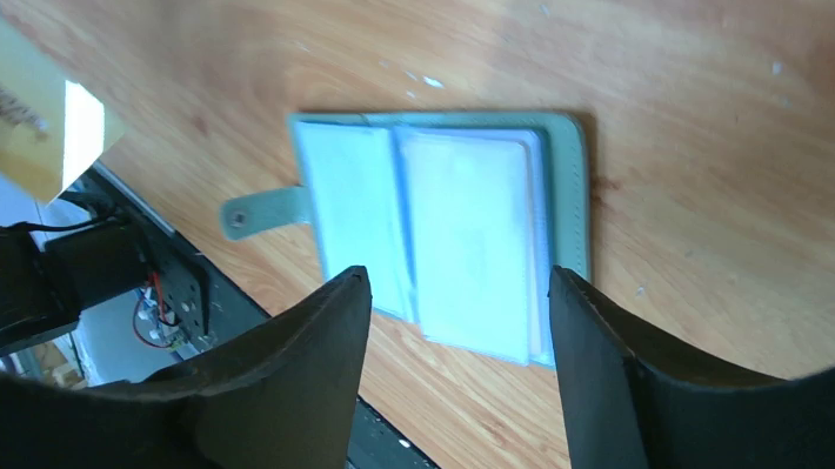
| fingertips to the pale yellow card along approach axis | 7.7 cm. |
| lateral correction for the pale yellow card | Left. |
